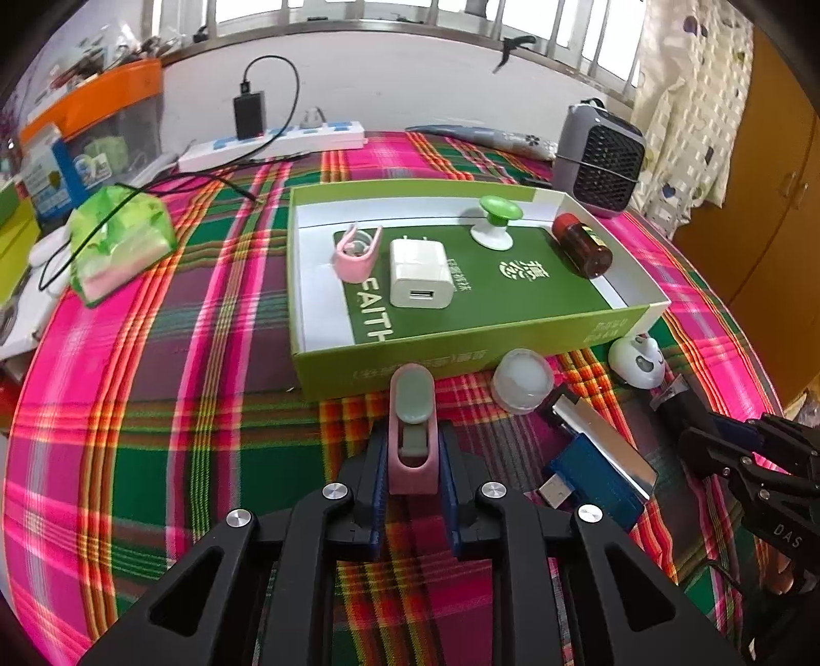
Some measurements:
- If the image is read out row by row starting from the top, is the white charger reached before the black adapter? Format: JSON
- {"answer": "no"}
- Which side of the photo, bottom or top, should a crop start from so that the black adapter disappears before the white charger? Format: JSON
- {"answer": "top"}
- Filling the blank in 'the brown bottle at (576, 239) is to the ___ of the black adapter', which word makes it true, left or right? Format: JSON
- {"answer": "right"}
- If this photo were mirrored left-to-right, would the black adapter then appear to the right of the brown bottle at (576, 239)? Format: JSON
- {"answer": "yes"}
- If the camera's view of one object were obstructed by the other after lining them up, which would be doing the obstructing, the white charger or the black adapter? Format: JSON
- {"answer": "the white charger"}
